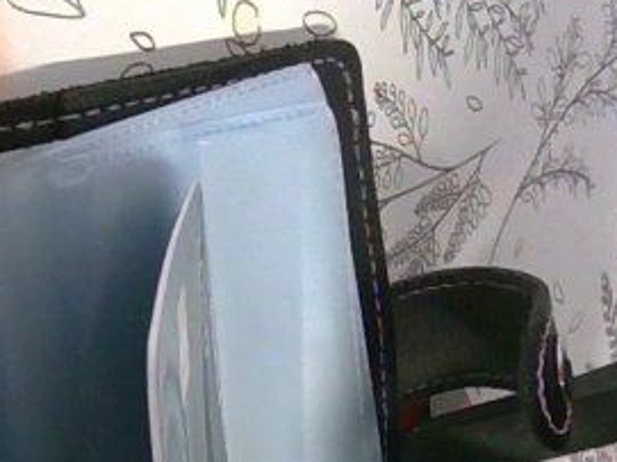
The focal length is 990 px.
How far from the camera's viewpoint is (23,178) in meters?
0.106

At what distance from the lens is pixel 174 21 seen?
128mm

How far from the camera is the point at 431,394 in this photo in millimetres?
171

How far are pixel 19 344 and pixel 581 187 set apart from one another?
0.501 ft

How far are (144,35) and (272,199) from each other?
27mm

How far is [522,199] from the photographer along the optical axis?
207mm

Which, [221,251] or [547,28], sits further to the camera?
[547,28]

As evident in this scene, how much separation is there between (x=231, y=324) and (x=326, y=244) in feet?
0.073

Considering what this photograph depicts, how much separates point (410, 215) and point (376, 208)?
1.4cm

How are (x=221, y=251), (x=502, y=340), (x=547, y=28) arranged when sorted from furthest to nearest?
(x=547, y=28)
(x=502, y=340)
(x=221, y=251)

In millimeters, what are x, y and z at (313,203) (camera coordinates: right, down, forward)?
(0, -4, 141)

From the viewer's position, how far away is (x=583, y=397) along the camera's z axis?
16.8 centimetres

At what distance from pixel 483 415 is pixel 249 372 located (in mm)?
52

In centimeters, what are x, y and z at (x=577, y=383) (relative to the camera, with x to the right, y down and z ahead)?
(4.4, 2.6, 17.2)

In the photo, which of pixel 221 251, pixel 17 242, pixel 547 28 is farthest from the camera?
pixel 547 28

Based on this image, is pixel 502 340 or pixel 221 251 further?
pixel 502 340

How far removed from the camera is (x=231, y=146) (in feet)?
0.420

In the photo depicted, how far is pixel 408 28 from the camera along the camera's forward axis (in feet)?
0.560

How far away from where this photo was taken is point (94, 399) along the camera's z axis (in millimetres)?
115

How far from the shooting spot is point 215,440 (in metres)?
0.125

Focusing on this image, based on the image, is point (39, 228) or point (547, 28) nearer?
point (39, 228)

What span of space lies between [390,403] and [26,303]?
2.92 inches

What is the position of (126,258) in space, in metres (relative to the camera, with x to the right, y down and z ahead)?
(-0.022, 0.003, 0.117)
